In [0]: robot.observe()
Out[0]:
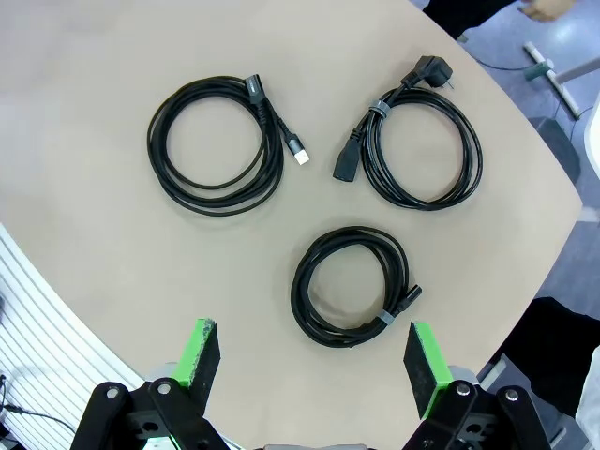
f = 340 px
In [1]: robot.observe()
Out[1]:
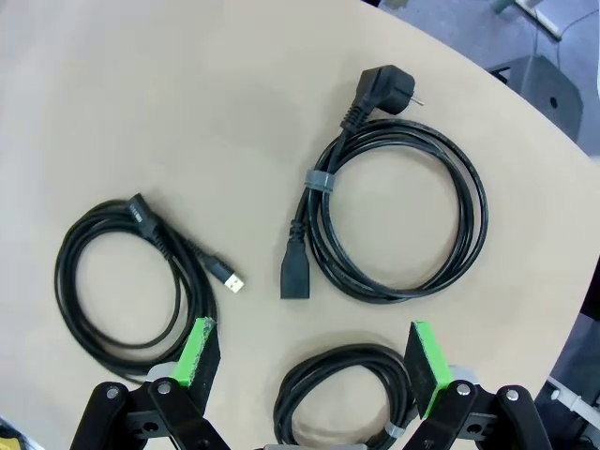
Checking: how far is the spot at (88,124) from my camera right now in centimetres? 25 centimetres
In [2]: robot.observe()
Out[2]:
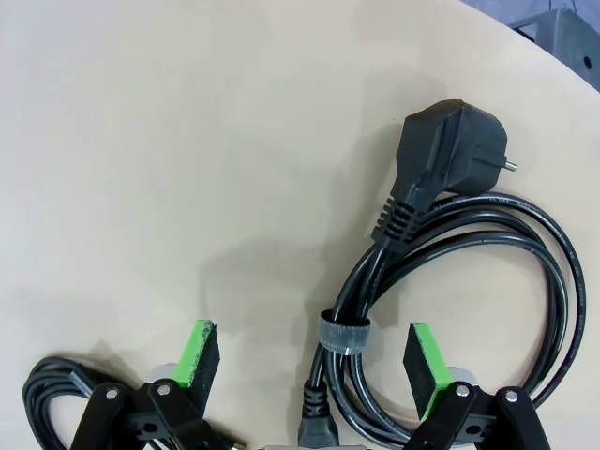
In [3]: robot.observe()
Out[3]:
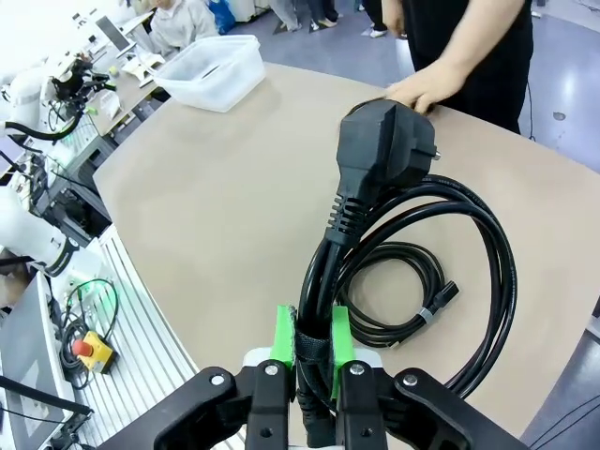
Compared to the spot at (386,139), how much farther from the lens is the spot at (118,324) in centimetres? 64 centimetres
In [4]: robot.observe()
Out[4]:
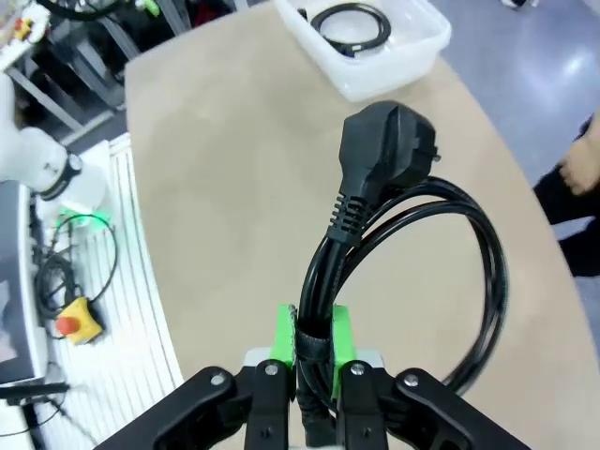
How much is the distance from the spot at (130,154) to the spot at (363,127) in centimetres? 77 centimetres
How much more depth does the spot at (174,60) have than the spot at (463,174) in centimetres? 14 centimetres
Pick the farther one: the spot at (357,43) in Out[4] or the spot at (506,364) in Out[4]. the spot at (357,43) in Out[4]
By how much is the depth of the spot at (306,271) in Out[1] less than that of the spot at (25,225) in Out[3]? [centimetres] 40 centimetres
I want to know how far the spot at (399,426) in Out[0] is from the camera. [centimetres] 40 centimetres
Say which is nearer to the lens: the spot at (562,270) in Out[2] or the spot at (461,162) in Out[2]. the spot at (461,162) in Out[2]
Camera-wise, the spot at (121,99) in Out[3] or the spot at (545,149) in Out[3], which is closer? the spot at (545,149) in Out[3]
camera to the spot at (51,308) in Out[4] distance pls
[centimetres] 63 centimetres
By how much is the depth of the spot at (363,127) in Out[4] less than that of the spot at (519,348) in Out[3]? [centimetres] 19 centimetres
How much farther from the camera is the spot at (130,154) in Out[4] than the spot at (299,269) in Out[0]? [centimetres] 38 centimetres
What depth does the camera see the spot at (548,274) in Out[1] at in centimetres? 29 centimetres
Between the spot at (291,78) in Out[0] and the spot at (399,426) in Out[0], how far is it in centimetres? 47 centimetres
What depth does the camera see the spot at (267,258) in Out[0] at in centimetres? 37 centimetres
